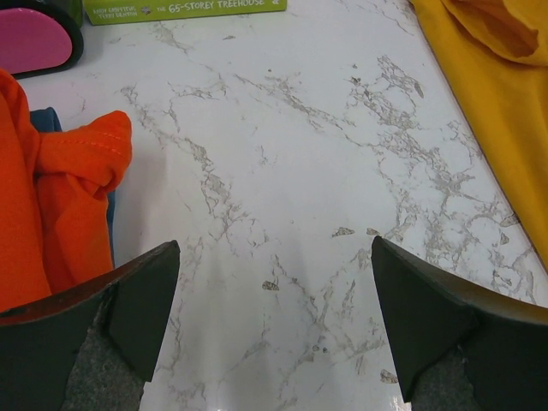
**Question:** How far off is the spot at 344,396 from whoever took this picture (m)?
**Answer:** 0.184m

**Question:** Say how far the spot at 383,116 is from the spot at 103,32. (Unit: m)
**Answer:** 0.284m

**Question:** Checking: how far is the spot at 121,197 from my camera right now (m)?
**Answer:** 0.241m

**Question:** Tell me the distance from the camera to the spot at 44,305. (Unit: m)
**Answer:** 0.078m

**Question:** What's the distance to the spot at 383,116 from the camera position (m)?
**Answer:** 0.283m

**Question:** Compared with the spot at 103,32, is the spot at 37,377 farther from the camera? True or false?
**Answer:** false

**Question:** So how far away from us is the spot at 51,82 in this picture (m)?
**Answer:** 0.294m

